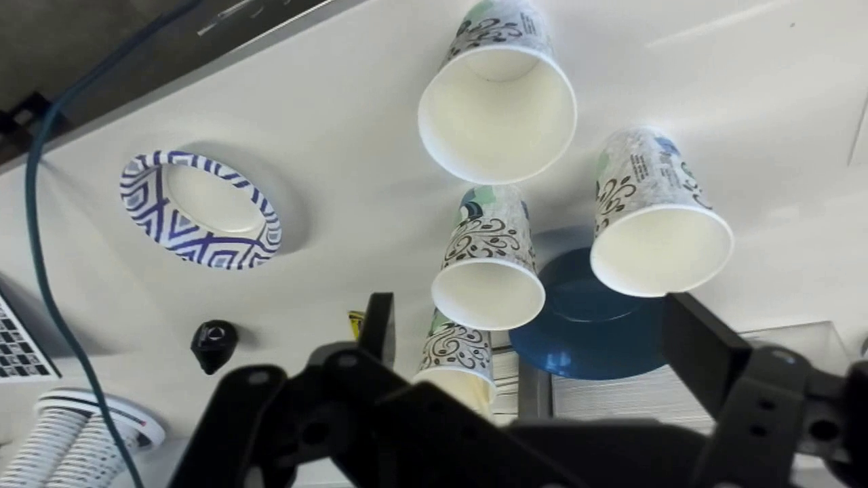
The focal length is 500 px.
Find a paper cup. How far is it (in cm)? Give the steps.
Pixel: (661, 249)
Edges: (658, 296), (670, 140)
Size in pixels = √((670 - 658)² + (296 - 140)²) = 156 px
Actual size ≈ 12.2 cm
Distance from the camera = focal length · actual size / size in pixels = 500 · 12.2 / 156 = 39.1 cm
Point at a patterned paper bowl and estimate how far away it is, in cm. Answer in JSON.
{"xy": [197, 205], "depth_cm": 53.5}
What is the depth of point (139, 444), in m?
1.040
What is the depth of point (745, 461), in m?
0.076
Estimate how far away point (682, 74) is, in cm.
36.9
